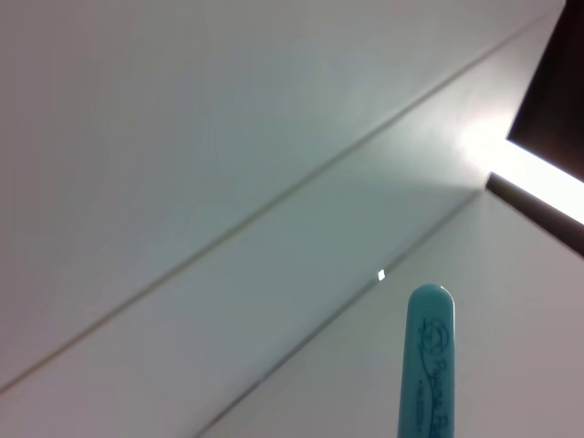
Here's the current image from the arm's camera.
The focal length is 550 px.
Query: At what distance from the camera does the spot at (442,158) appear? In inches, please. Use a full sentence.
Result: The spot at (442,158) has a depth from the camera of 34.1 in.
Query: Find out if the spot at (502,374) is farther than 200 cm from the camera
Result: no
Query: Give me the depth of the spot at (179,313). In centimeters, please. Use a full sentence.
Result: Relative to the camera, the spot at (179,313) sits at a depth of 57.2 cm.
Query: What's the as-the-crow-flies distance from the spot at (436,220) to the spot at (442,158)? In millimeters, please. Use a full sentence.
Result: Measured in 3D, the distance from the spot at (436,220) to the spot at (442,158) is 217 mm.
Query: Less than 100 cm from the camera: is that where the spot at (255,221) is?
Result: yes
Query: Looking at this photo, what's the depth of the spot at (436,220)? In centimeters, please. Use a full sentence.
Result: Along the camera's viewing axis, the spot at (436,220) is 105.5 cm out.
